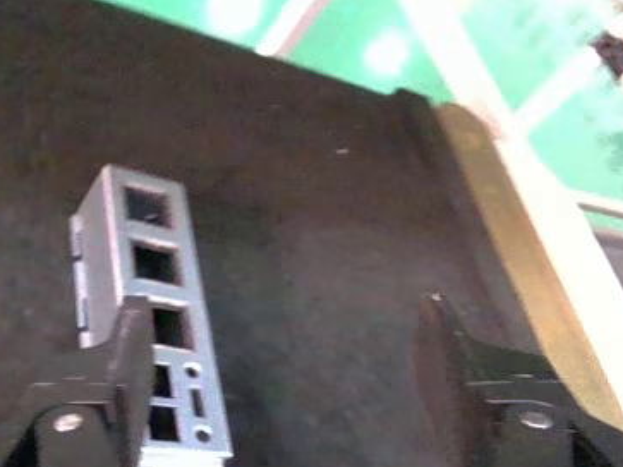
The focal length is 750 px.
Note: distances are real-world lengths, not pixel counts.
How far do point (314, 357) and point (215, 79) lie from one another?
0.136 m

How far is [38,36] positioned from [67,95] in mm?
28

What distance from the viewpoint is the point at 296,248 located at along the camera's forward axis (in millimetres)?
323

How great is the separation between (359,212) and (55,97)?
5.97 inches

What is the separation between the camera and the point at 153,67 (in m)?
0.323

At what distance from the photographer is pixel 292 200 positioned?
33.7 cm

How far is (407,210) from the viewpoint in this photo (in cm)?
39.3

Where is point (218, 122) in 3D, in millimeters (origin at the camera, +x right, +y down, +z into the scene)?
(-41, -48, 333)

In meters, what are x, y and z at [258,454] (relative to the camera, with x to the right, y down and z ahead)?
(-0.019, 0.078, 0.257)

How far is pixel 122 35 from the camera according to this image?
0.321 m

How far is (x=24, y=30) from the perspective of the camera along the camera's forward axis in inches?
11.33

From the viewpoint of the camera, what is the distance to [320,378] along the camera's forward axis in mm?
294

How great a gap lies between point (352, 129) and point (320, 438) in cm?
17.8

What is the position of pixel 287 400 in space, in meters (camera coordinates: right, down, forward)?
(-0.009, 0.063, 0.279)

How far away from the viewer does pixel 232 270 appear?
11.57 inches

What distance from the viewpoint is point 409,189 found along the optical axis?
40.3 cm
